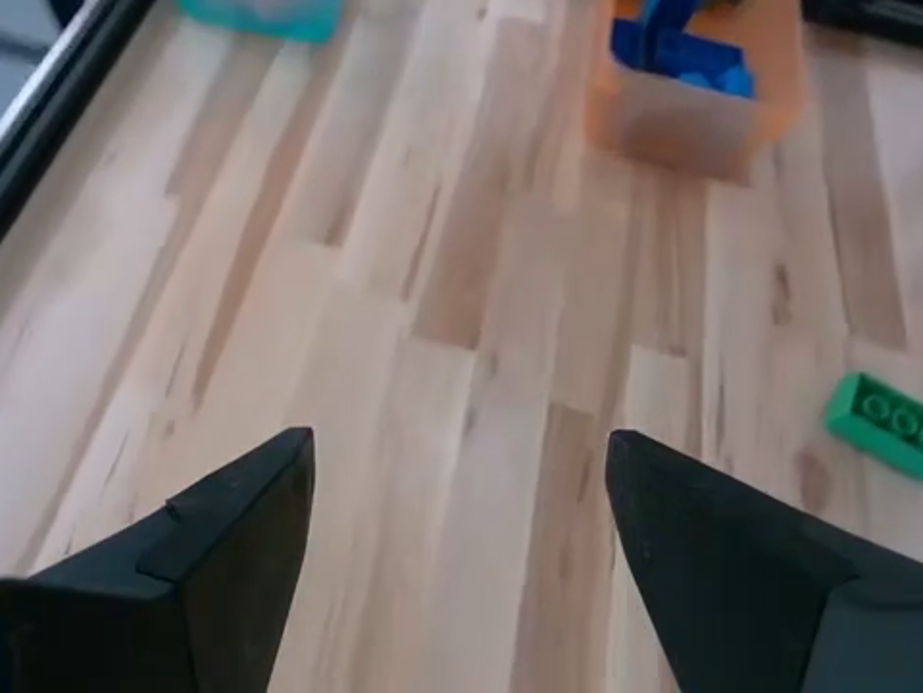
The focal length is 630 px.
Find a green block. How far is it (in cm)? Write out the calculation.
Location: (879, 420)
Edges: (883, 461), (914, 399)
Size in the image = √((914 − 883)² + (461 − 399)²) = 69 px
Physical size ≈ 3.9 cm
Depth = focal length × physical size / size in the image = 630 × 3.9 / 69 = 35.6 cm
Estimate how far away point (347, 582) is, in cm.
29.3
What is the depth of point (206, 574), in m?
0.063
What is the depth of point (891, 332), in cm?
39.1
